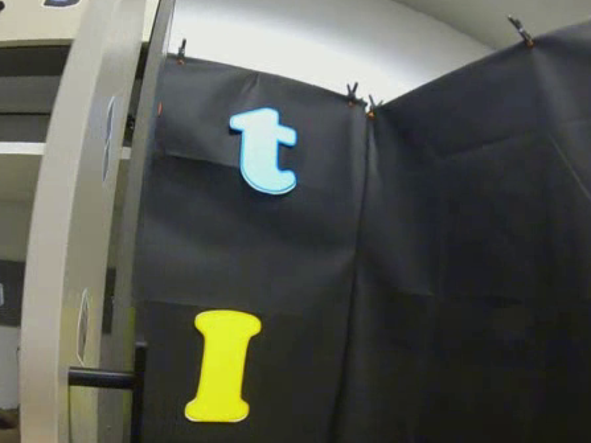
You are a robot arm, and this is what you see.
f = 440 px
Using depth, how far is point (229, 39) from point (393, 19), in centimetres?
Around 89.7 centimetres.

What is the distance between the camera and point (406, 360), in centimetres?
Around 103.0 centimetres.

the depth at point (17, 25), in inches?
Around 15.9 inches.

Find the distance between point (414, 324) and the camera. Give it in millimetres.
Around 1048 millimetres.

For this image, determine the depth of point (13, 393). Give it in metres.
Around 0.520 metres.

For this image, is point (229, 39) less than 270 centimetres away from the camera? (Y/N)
Y.

